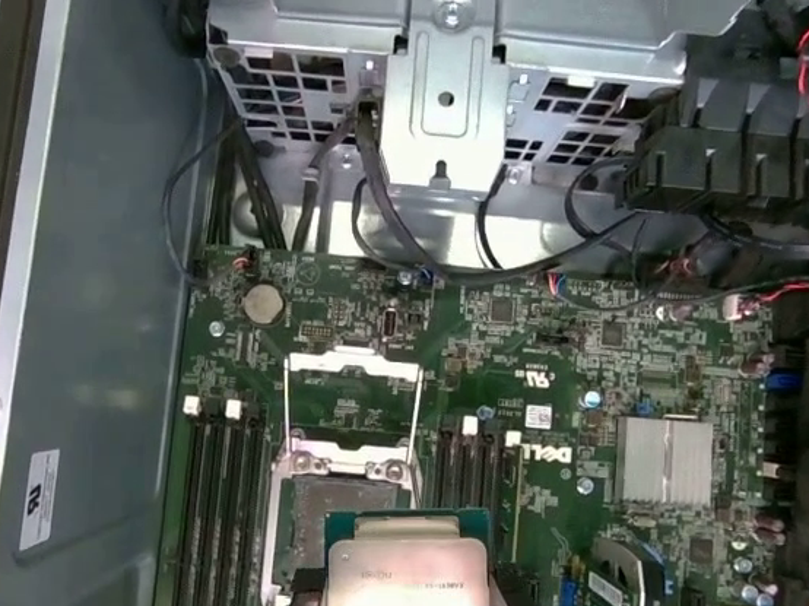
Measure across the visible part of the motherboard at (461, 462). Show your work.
True size ≈ 30.2 cm
Edges: (171, 446), (762, 479)
Apparent size = √((762 − 171)² + (479 − 446)²) = 592 px
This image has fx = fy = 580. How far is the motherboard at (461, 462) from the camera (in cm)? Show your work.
Depth = focal length × true size / apparent size = 580 × 30.2 / 592 = 29.6 cm
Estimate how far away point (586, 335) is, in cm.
30.0
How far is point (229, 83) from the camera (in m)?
0.262
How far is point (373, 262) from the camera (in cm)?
30.0
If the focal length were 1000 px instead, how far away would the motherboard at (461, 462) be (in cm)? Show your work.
Depth = focal length × true size / apparent size = 1000 × 30.2 / 592 = 51.0 cm
